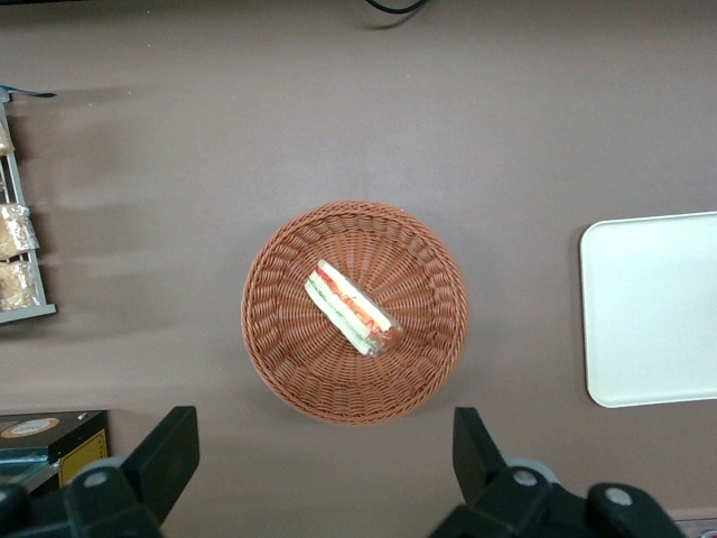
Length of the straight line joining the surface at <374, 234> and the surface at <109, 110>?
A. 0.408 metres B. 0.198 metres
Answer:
A
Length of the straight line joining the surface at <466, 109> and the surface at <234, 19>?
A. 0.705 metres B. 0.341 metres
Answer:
B
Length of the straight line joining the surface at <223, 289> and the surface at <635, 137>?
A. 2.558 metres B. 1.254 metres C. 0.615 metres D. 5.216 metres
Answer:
C
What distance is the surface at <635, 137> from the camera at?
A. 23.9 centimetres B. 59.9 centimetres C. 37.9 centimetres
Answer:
B
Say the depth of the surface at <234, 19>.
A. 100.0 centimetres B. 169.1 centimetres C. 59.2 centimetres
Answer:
C
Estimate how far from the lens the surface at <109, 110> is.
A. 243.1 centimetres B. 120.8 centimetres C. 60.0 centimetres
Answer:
C
